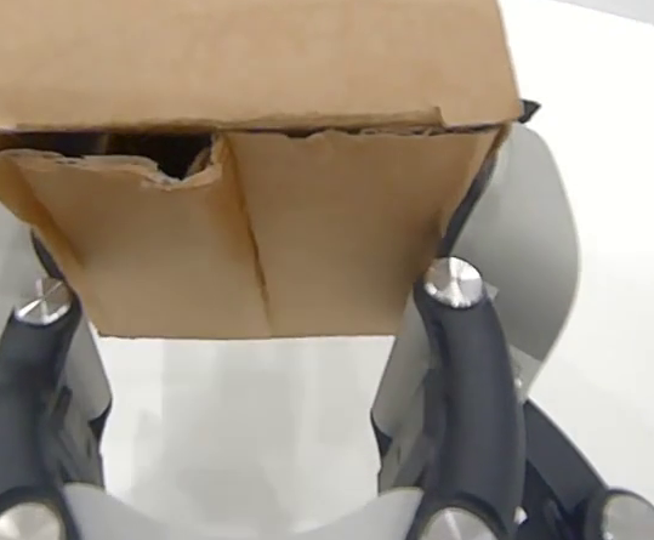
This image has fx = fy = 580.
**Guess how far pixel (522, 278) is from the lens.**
3.8 inches

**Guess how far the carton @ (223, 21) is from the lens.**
2.9 inches

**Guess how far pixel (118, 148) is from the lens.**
3.0 inches

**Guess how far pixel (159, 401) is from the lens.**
8.2 inches

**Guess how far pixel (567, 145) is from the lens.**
10.8 inches

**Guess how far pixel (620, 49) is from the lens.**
12.3 inches

